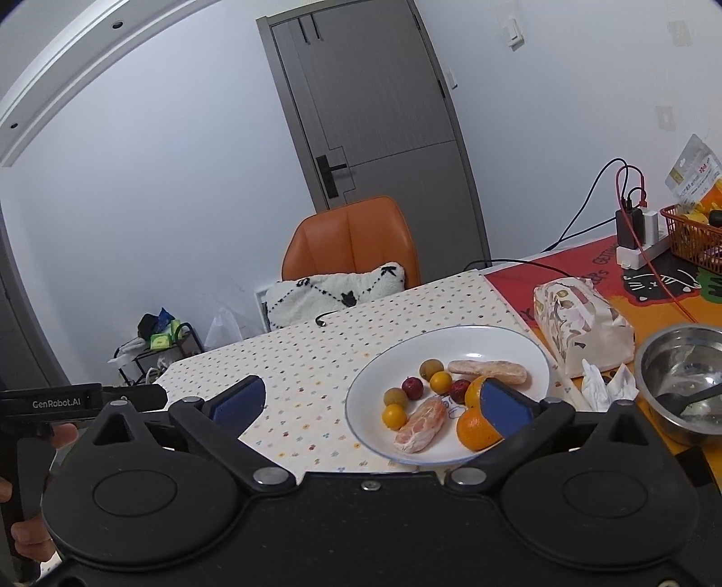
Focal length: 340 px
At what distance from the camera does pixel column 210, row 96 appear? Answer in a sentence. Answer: The camera sees pixel column 210, row 96 at a depth of 58.6 inches.
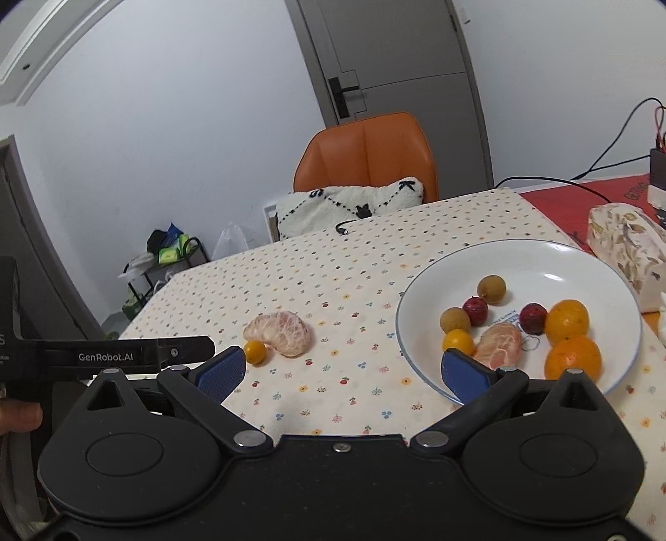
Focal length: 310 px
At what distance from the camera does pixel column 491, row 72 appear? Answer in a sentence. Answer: The camera sees pixel column 491, row 72 at a depth of 45.4 inches.
